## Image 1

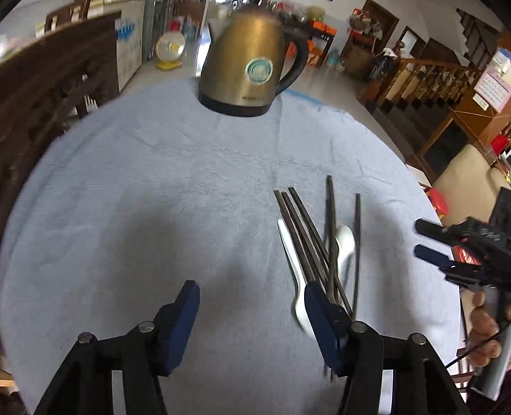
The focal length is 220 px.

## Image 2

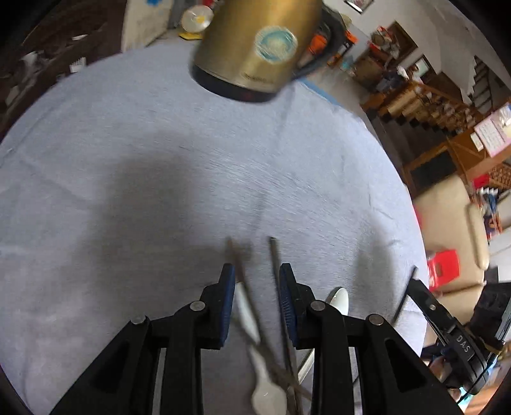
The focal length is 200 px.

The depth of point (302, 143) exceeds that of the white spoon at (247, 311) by 10.8 cm.
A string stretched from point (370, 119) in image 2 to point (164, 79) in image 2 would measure 290.7 cm.
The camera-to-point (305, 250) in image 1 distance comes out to 25.1 cm.
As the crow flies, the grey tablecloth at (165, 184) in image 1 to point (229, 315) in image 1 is 17.1 cm.
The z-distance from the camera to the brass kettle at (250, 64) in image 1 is 31.4 cm.
